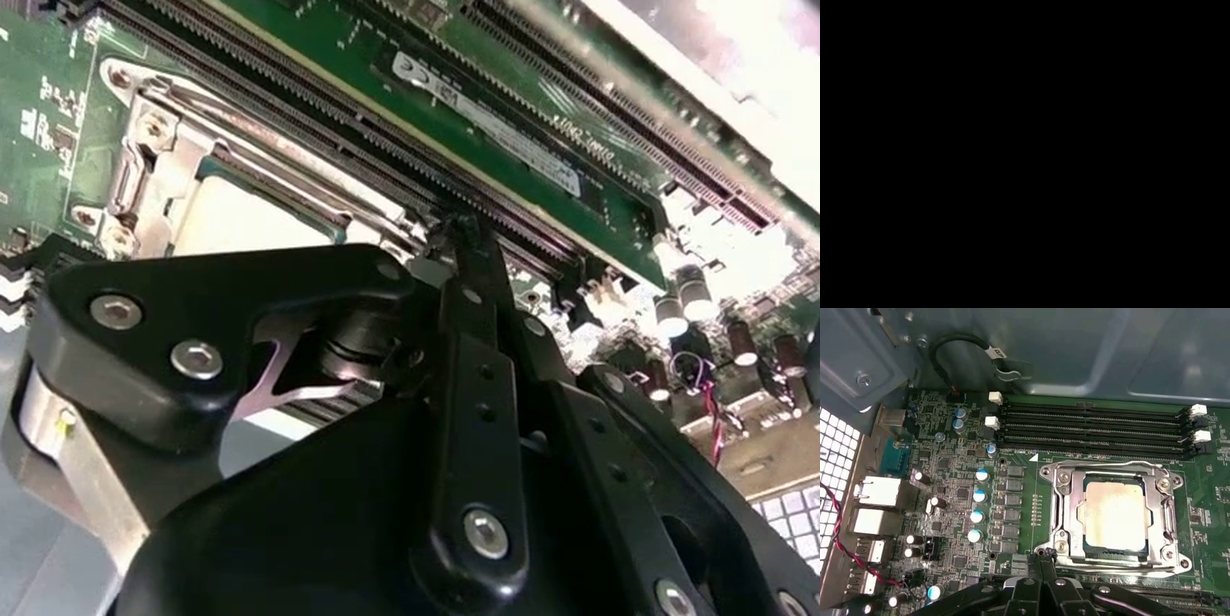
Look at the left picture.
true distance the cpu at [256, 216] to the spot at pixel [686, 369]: 133mm.
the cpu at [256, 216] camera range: 156mm.
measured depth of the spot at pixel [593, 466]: 82mm.
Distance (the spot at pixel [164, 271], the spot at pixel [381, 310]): 41mm.
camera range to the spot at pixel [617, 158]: 136mm.
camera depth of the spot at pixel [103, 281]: 81mm.
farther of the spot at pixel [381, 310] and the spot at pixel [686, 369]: The spot at pixel [686, 369].
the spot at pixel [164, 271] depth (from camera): 88mm.
